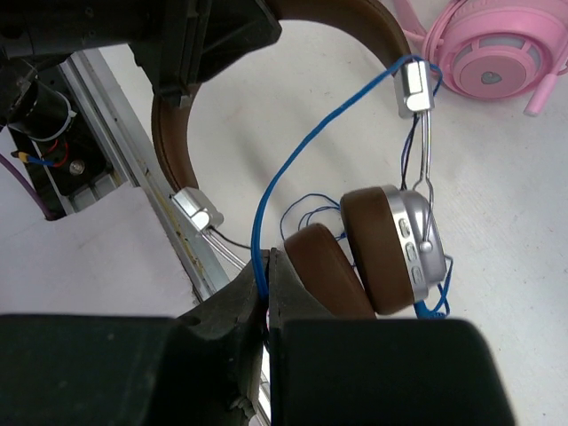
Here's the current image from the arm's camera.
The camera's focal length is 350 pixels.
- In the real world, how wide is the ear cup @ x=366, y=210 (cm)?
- about 2.4 centimeters
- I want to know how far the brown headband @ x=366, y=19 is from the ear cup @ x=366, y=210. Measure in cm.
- about 10.6 centimeters
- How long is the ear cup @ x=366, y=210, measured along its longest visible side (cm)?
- about 6.7 centimeters
